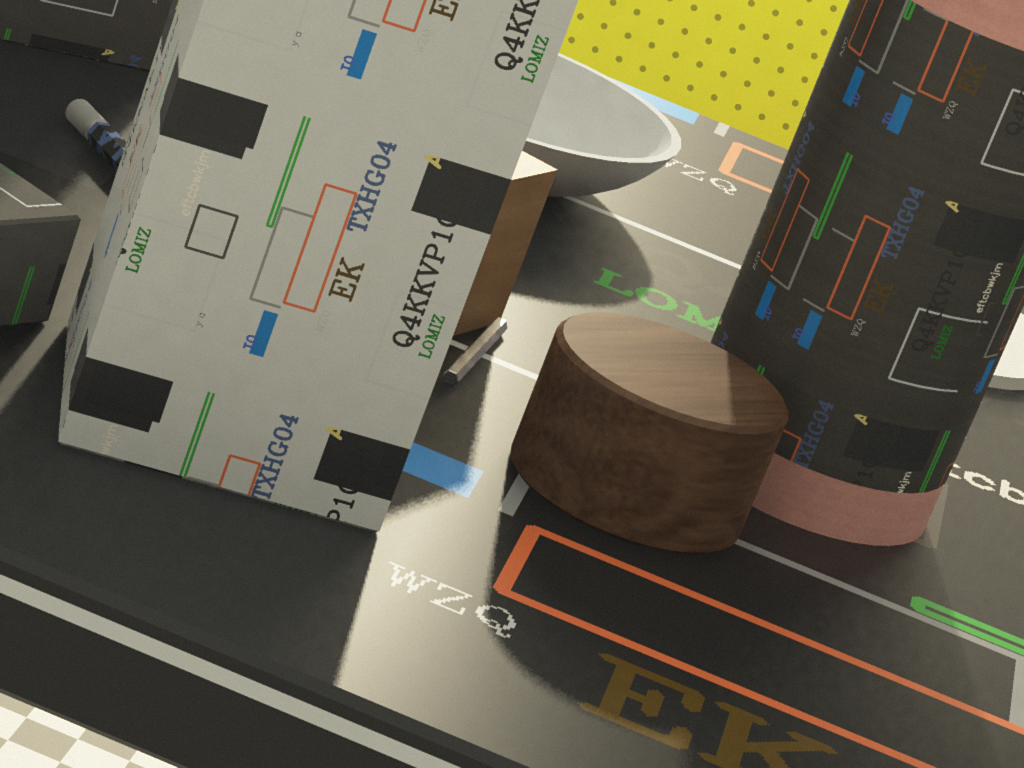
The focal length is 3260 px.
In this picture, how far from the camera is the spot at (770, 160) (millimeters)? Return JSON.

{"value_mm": 1084}

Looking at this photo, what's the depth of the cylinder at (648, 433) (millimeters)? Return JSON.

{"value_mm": 736}

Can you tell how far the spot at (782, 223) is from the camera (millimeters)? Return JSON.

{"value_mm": 787}

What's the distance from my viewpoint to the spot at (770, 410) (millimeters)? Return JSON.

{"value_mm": 758}

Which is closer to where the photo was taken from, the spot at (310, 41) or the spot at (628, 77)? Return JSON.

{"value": "spot at (310, 41)"}

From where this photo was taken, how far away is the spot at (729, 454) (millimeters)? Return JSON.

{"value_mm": 742}

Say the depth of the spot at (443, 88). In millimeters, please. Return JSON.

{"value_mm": 665}

